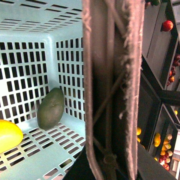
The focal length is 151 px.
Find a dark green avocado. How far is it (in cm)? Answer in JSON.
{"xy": [50, 109], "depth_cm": 32.0}
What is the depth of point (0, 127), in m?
0.247
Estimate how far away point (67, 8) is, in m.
0.184
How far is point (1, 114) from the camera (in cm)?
28.5
